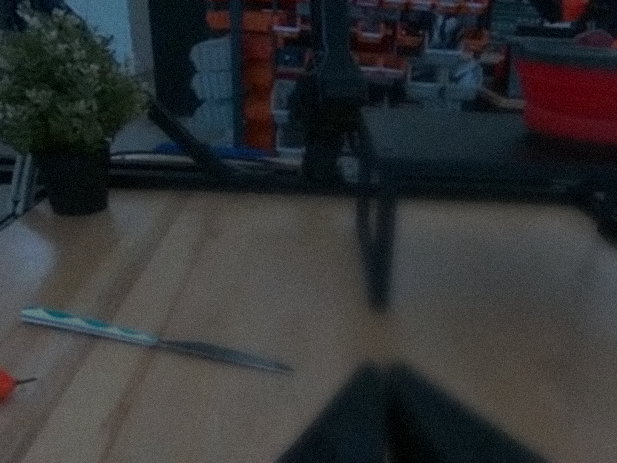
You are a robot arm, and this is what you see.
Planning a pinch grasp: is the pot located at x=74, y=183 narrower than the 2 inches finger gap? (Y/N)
N
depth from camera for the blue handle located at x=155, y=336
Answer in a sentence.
In this image, the depth of the blue handle located at x=155, y=336 is roughly 16.2 inches.
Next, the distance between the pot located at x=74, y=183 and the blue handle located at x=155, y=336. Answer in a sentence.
The 3D distance between the pot located at x=74, y=183 and the blue handle located at x=155, y=336 comes to 11.7 inches.
